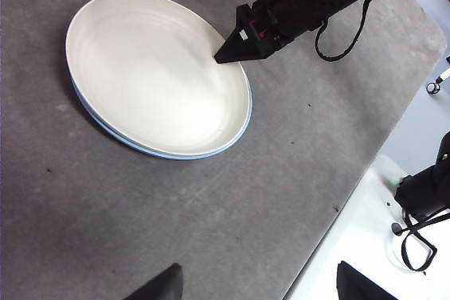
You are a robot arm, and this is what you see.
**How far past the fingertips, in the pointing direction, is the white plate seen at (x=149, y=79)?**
32.7 cm

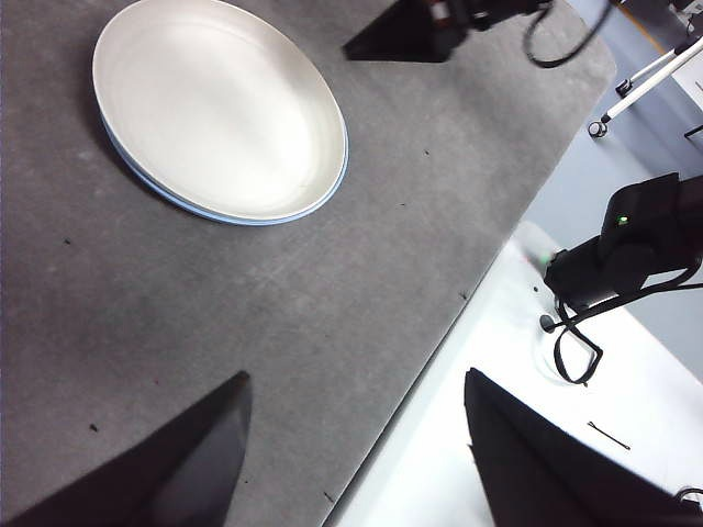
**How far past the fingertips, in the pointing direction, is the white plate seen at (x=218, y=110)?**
33.8 cm

